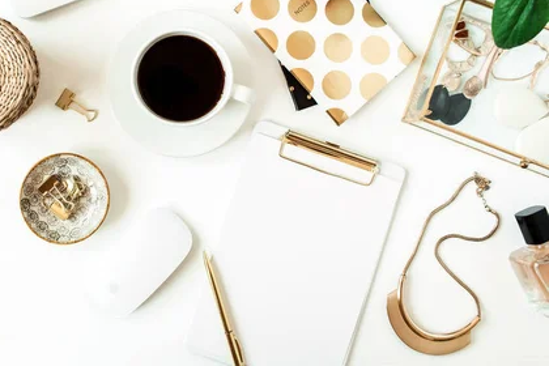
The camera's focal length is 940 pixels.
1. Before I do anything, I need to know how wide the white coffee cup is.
Side to side, the width of the white coffee cup is about 8.1 centimetres.
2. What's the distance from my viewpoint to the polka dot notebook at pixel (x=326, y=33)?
Judging by eye, the polka dot notebook at pixel (x=326, y=33) is 88.1 centimetres from the camera.
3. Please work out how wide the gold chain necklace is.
The width across the gold chain necklace works out to 7.8 centimetres.
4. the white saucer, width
Side to side, the width of the white saucer is about 13.3 centimetres.
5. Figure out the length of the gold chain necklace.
At its longest, the gold chain necklace measures roughly 17.4 centimetres.
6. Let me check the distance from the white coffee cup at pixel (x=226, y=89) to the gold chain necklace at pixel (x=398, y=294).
Taking depth into account, the white coffee cup at pixel (x=226, y=89) and the gold chain necklace at pixel (x=398, y=294) are 25.8 centimetres apart.
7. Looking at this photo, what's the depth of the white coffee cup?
The white coffee cup is at a depth of 82.7 centimetres.
